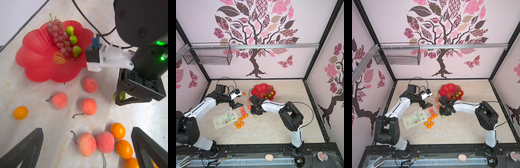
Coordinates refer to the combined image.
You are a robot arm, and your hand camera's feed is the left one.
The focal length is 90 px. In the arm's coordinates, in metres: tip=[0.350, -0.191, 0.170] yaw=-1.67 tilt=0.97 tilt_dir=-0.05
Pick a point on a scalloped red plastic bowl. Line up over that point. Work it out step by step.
Scalloped red plastic bowl: pixel (37, 60)
Where the gripper would land: (89, 134)
Gap right in the image ≈ -0.176 m
Gap up in the image ≈ 0.212 m
Image right, in the arm's axes = (cos(yaw), sin(yaw)) = (cos(-1.67), sin(-1.67)) = (-0.099, -0.995)
Image up, in the arm's axes = (-sin(yaw), cos(yaw)) = (0.995, -0.099)
Move = gap right × image right + gap up × image up = -0.176 × (-0.099, -0.995) + 0.212 × (0.995, -0.099) = (0.228, 0.154) m
Target = tip + move = (0.350, -0.191) + (0.228, 0.154) = (0.578, -0.037) m
Length of the move = √(0.228² + 0.154²) = 0.275 m
Lined up to begin with (within 0.02 m)? 0.275 ≥ 0.02, so no
